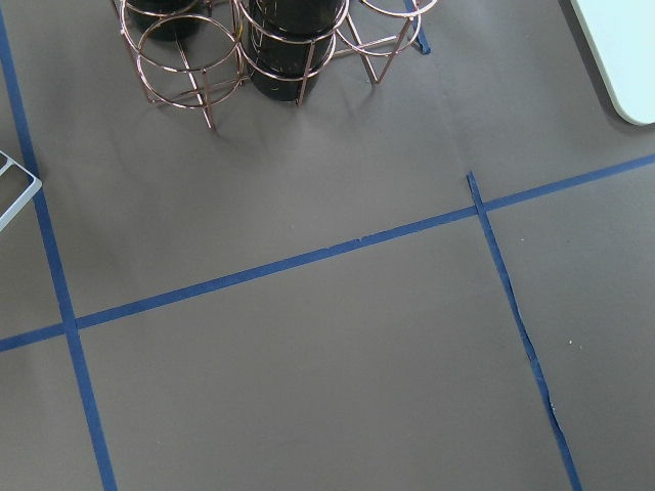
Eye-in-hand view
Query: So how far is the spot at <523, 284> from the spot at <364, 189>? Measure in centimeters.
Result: 19.2cm.
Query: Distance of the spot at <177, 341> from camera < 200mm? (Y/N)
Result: N.
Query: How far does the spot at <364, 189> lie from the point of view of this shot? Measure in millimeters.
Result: 476mm.
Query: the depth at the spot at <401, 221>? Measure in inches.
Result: 18.8in.
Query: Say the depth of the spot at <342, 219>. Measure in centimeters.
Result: 46.7cm.
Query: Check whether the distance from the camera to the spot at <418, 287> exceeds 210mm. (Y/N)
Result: Y.
